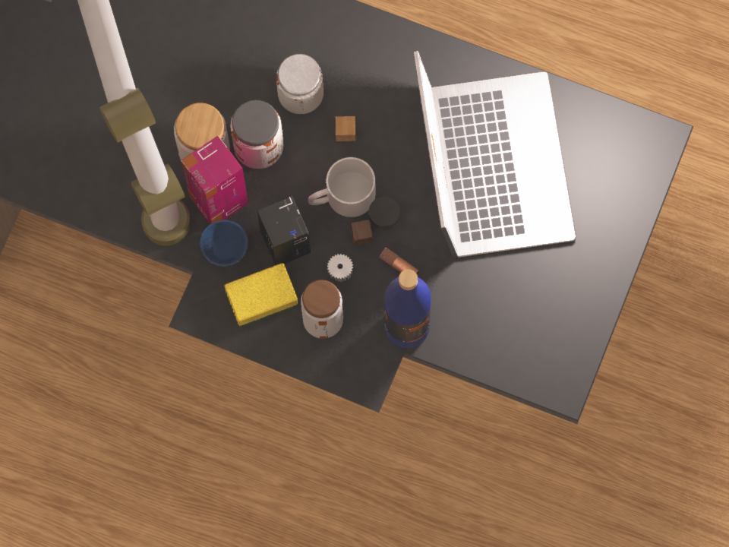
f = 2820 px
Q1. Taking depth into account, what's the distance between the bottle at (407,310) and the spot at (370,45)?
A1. Straight-line distance, the bottle at (407,310) to the spot at (370,45): 0.58 m.

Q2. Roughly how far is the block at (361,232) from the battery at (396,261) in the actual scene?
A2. Straight-line distance, the block at (361,232) to the battery at (396,261): 0.08 m.

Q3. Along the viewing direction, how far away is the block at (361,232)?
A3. In this image, the depth of the block at (361,232) is roughly 4.81 m.

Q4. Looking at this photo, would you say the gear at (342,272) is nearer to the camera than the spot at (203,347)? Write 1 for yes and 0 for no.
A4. 1

